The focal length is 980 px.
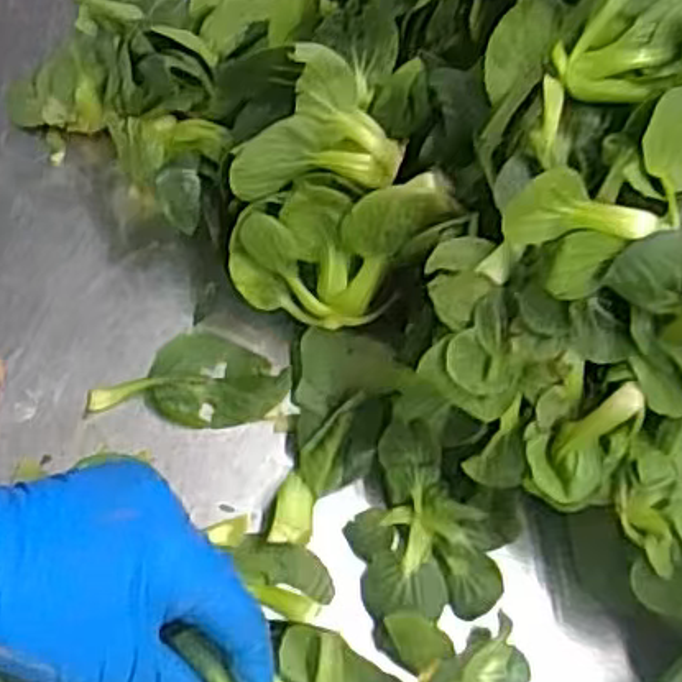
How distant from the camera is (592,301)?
37.1 cm

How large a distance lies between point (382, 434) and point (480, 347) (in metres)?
0.078

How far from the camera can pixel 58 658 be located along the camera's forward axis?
11.86 inches

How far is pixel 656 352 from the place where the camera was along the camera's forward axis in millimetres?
373

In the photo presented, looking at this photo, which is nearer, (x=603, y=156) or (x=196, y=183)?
(x=603, y=156)

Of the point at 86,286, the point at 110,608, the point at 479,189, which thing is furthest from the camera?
the point at 86,286

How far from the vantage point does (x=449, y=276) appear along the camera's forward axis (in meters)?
0.384

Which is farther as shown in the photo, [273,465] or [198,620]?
[273,465]

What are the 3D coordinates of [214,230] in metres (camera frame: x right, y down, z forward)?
(-0.060, -0.053, 0.461)

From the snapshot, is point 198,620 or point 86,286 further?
point 86,286

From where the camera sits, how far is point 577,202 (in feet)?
1.133

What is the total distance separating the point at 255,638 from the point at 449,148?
9.15 inches

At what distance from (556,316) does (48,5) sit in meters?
0.363

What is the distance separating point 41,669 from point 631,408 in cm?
22.2

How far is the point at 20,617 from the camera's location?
0.297m

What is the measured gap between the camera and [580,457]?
0.378 m

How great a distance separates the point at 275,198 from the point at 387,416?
110mm

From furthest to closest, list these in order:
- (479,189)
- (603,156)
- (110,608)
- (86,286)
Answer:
(86,286)
(479,189)
(603,156)
(110,608)

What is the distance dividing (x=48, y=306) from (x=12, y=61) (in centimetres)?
16.2

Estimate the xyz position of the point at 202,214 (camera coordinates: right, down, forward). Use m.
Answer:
(-0.066, -0.061, 0.460)

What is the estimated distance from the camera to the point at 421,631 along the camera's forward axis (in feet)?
1.341

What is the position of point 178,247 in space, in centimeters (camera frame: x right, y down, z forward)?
(-8.3, -4.8, 49.0)

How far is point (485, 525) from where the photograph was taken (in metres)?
0.433
